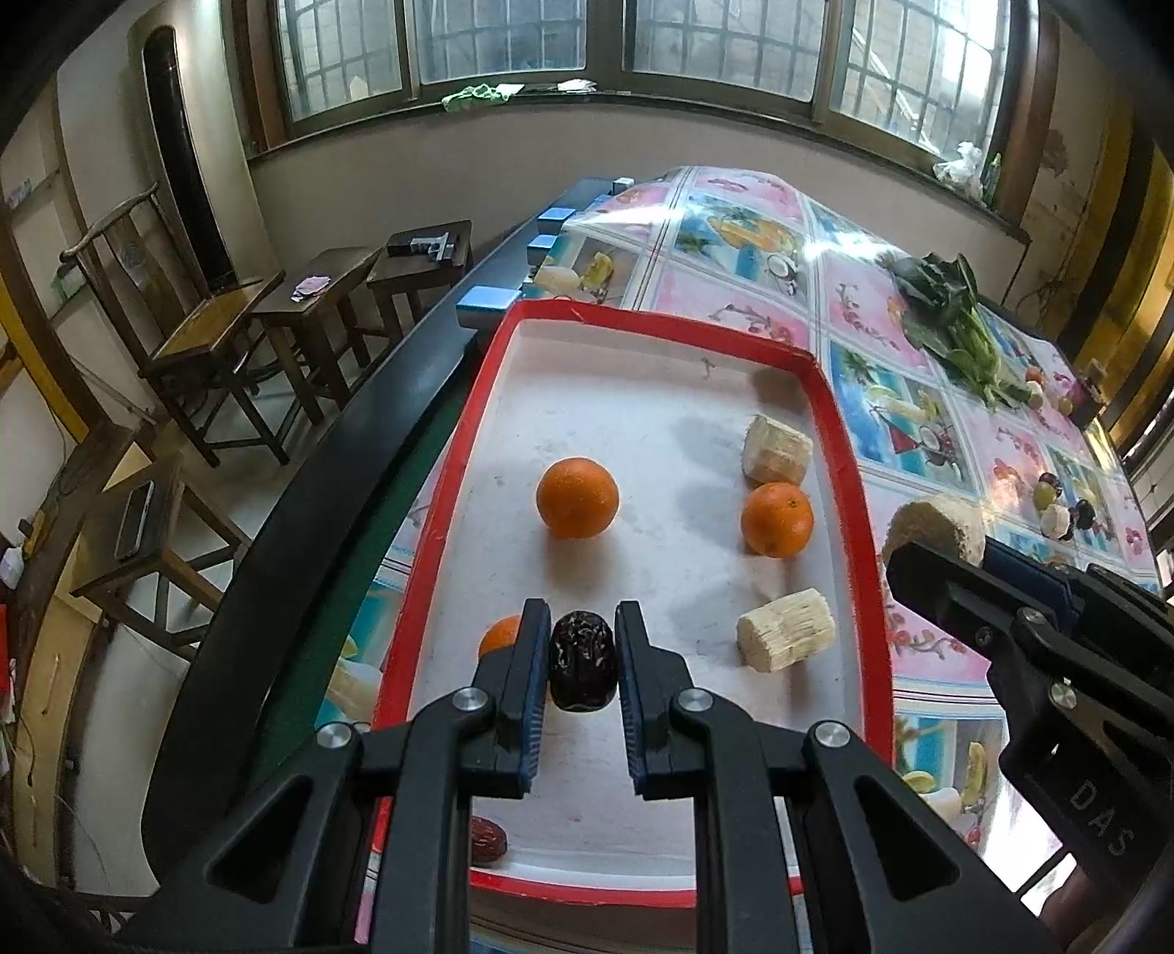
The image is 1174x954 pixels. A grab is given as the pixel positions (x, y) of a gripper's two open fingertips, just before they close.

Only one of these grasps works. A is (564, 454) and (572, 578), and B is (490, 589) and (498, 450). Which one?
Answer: A

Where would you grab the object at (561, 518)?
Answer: [[514, 506], [639, 516]]

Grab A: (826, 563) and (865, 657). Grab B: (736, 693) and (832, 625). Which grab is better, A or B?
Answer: B

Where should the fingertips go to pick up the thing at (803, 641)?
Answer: [[757, 586], [795, 690]]

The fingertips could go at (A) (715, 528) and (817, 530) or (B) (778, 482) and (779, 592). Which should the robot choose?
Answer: A

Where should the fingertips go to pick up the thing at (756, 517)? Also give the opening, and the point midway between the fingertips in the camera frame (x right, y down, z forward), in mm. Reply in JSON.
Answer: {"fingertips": [[725, 492], [812, 570]], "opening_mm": 56, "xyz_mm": [87, 17, 199]}

